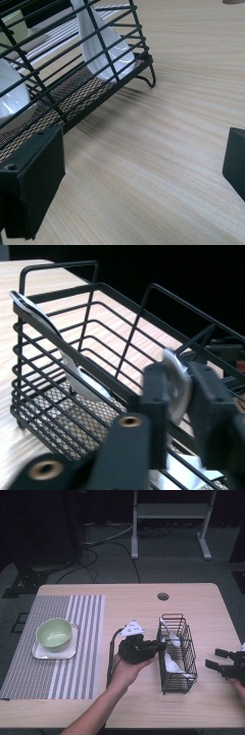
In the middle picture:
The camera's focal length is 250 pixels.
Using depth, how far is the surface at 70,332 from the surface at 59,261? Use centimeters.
Roughly 131.9 cm in a straight line.

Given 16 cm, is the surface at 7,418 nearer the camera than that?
Nope

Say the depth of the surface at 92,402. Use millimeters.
Its depth is about 272 mm.

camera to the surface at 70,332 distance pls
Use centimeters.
Roughly 36.0 cm.

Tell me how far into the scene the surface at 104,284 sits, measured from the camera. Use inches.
Looks like 7.8 in.

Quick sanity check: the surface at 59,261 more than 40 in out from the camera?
Yep

